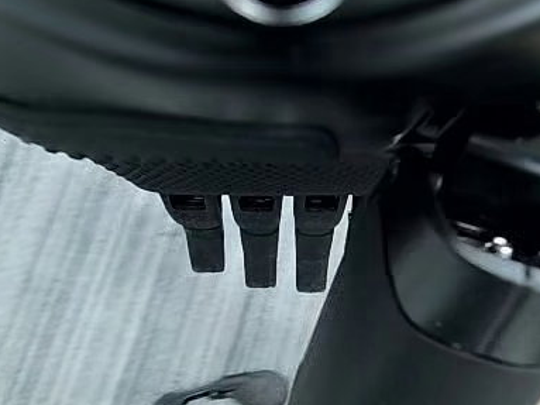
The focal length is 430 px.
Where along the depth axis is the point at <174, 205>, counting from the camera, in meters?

about 0.128 meters

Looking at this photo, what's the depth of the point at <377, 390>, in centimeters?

about 6.4 centimeters

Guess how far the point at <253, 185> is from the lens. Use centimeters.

about 8.7 centimeters

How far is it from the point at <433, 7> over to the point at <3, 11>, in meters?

about 0.044 meters

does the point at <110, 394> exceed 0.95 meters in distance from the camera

nope

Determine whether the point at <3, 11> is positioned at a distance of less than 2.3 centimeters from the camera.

nope

